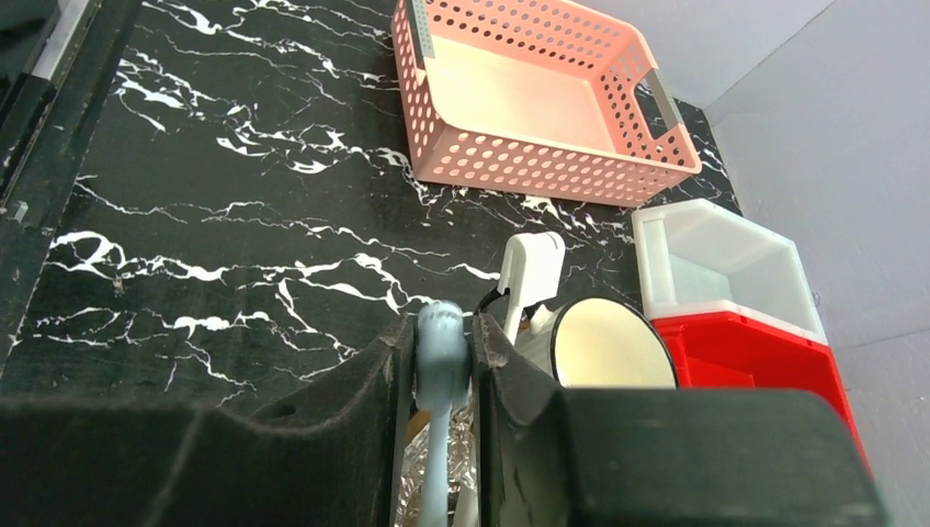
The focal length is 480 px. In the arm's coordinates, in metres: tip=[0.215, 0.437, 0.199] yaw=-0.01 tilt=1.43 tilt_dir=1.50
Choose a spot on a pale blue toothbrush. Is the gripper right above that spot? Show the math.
Pale blue toothbrush: at (439, 379)
Spot straight below the gripper: (440, 324)
Offset right in the picture ≈ -0.004 m
Offset up in the picture ≈ -0.020 m
Picture right, in the arm's axes = (cos(yaw), sin(yaw)) = (cos(-0.01), sin(-0.01)) = (1.000, -0.010)
Picture up, in the arm's axes = (-sin(yaw), cos(yaw)) = (0.010, 1.000)
Move = offset right × picture right + offset up × picture up = -0.004 × (1.000, -0.010) + (-0.020) × (0.010, 1.000) = (-0.004, -0.020) m
Target = tip + move = (0.215, 0.437) + (-0.004, -0.020) = (0.211, 0.417) m
Distance to move = √((-0.004)² + (-0.020)²) = 0.02040 m
Lined up (within 0.02 m)? 0.02040 ≥ 0.02, so no
